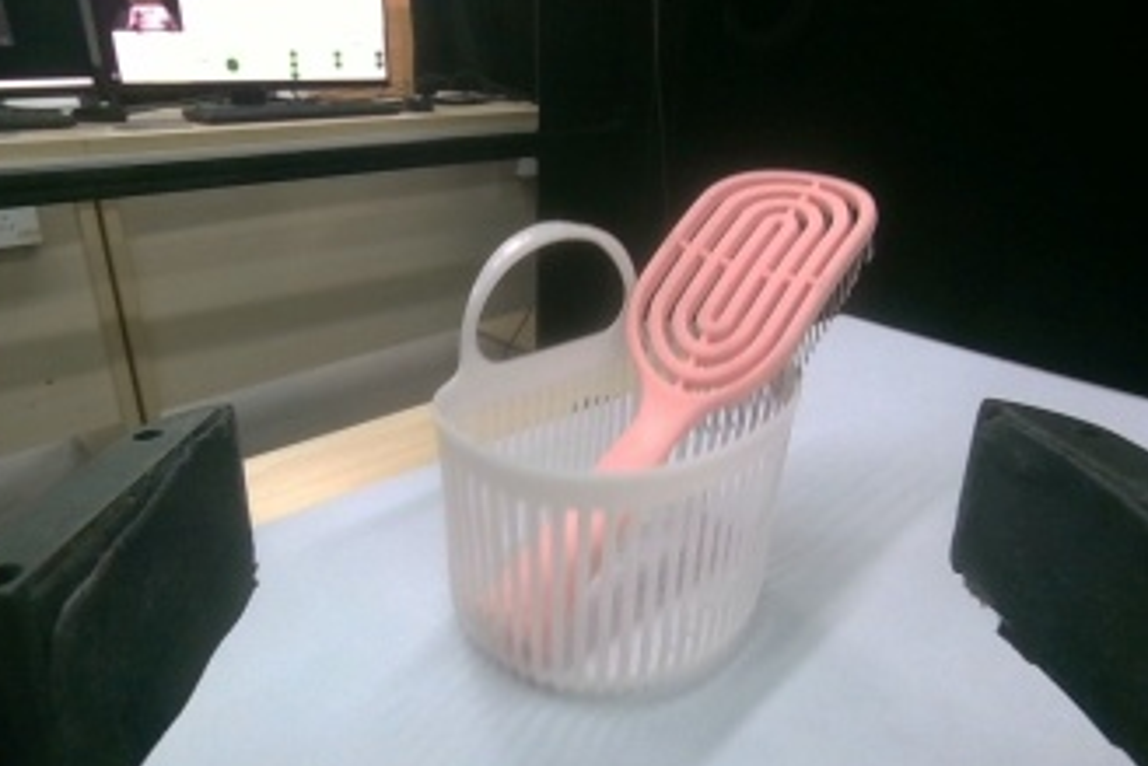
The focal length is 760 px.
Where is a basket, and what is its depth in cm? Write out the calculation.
Pixel: (614, 617)
Opposite edges: (439, 434), (774, 493)
Apparent size = √((774 - 439)² + (493 - 434)²) = 340 px
Real size ≈ 11.1 cm
Distance = focal length × real size / apparent size = 760 × 11.1 / 340 = 24.8 cm
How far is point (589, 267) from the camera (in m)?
1.364
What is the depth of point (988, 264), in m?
0.984
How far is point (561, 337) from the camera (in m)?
1.445
